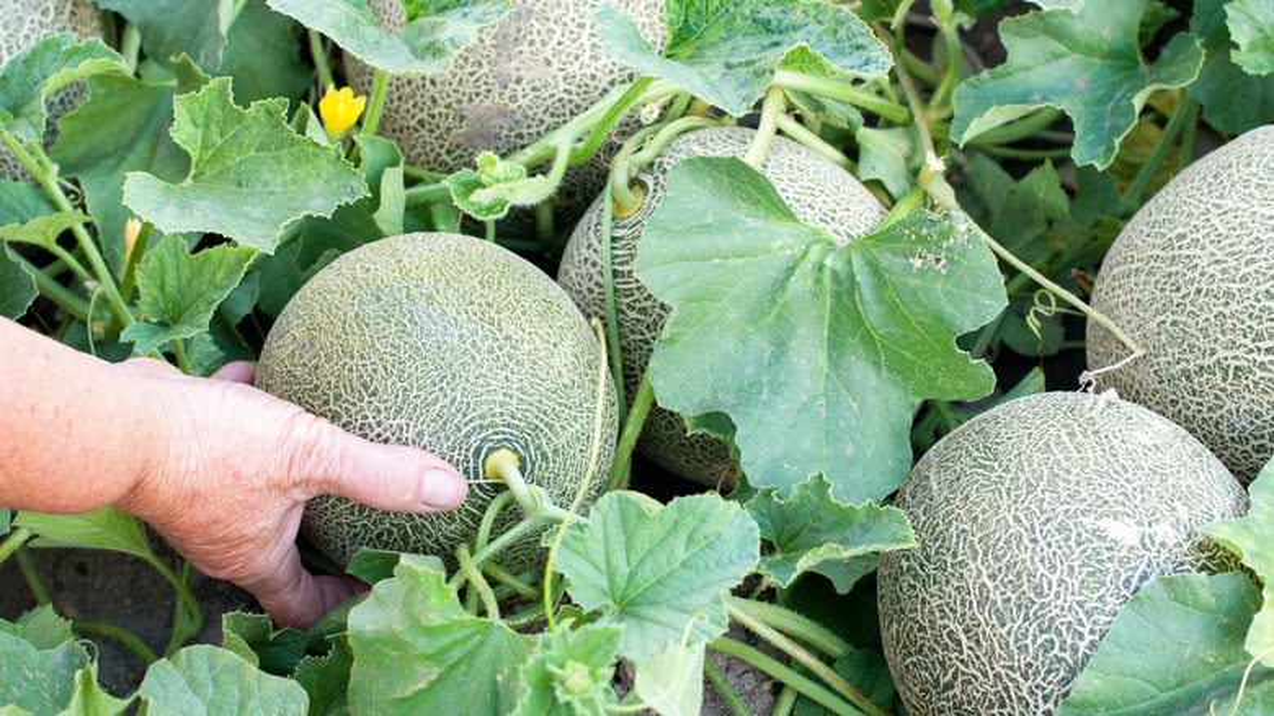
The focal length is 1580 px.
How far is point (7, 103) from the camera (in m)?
0.59
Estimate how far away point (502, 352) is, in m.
0.57
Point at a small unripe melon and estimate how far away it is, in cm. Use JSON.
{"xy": [443, 381], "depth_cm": 55.9}
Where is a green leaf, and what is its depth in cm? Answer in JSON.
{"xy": [810, 327], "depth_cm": 58.1}
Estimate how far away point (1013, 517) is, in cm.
54.7
